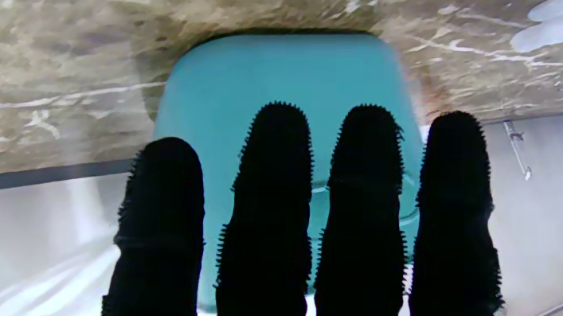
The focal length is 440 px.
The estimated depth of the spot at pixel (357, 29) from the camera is 278 millimeters.
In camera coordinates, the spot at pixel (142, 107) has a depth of 351 millimeters.
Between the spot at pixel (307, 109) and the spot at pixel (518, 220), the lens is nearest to the spot at pixel (307, 109).
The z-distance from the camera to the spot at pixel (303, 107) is 240 millimeters.
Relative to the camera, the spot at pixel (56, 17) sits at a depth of 215 millimeters.
